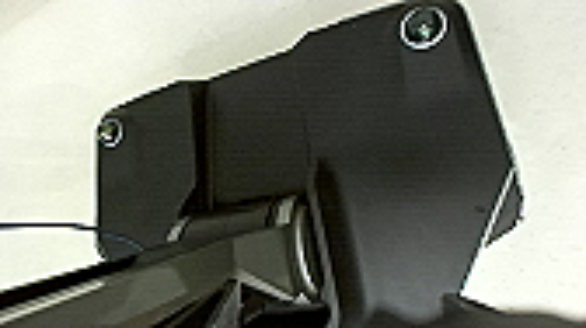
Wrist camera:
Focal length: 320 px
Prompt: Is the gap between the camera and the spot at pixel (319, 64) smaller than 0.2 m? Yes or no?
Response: No.

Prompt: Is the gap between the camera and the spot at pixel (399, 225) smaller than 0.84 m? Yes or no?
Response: Yes.

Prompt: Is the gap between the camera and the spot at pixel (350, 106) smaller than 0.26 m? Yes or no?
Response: No.

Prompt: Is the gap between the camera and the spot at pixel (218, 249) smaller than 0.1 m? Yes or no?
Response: No.

